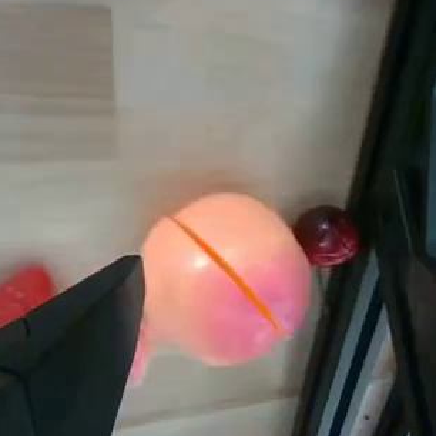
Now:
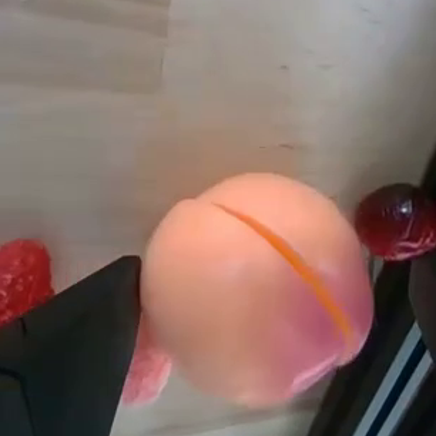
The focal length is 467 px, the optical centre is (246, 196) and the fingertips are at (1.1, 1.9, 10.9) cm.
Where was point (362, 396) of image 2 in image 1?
[323, 384]
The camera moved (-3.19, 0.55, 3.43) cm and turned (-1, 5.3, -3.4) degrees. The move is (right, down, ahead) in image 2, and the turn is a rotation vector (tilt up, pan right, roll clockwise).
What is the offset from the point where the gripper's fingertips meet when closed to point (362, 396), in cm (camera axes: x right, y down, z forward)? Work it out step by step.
In image 1: (323, 384)
Lens distortion: small
Without the rotation = (323, 384) rotated by (1, -5.3, 3.4) degrees = (268, 376)
Parallax in x = 268 - 362 = -94 px
Pixels from centre = 268 - 246 = 22 px
Depth = (focal length * move right - pixels from centre * move ahead) / parallax = (467 * (-3.19) - 22 * 3.43) / (-94) = (-1489.73 - 75.46) / (-94) = -1565.19 / (-94) = 16.7 cm
Right of the camera = (x - centre x) * depth / focal length = (362 - 246) * 16.7 / 467 = 4.1 cm
Down from the camera = (y - centre y) * depth / focal length = (396 - 196) * 16.7 / 467 = 7.2 cm
From the fingertips = (right, down, depth) - fingertips = (4.1, 7.2, 16.7) - (1.1, 1.9, 10.9) = (3.0, 5.3, 5.8) cm
Would closing now pinch that exact spot? no
